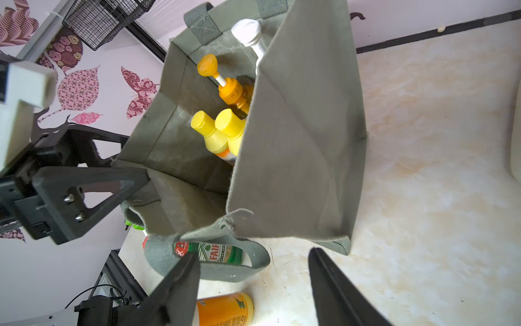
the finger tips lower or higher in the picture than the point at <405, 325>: Higher
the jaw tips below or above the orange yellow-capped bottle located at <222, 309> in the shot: Above
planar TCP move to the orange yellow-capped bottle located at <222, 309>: Left: 2.0 in / down: 9.4 in
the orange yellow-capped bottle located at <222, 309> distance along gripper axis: 3.6 in
